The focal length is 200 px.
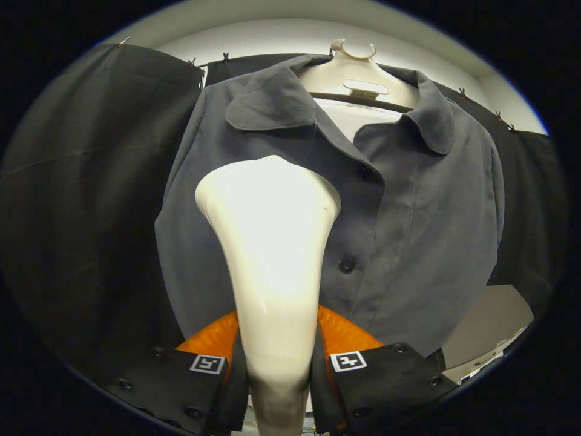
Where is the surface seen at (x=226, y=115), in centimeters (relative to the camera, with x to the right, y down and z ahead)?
(-6.3, -12.2, 17.0)

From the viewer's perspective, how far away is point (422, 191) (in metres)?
0.161

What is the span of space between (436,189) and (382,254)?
0.310ft

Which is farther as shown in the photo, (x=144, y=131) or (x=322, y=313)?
(x=144, y=131)

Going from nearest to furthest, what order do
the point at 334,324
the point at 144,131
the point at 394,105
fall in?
the point at 334,324
the point at 394,105
the point at 144,131

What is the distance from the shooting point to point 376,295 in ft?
0.585

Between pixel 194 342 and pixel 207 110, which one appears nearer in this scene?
pixel 194 342

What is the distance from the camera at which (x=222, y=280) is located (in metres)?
0.181

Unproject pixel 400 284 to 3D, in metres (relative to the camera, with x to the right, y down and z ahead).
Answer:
(0.119, 0.080, 0.176)

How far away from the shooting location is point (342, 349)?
75 millimetres

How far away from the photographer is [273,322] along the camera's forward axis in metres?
0.083

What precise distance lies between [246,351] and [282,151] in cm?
17.6

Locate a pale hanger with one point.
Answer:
(356, 76)

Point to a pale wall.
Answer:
(262,36)

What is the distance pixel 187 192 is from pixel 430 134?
0.820ft

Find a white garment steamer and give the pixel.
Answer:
(270, 254)

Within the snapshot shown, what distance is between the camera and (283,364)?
7.1 cm

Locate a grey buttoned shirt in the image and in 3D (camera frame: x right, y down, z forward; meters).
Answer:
[419,218], at (0.127, 0.000, 0.165)

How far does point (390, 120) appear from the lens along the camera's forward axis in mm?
158

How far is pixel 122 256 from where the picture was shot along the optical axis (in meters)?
0.473

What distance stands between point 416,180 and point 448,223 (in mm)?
69
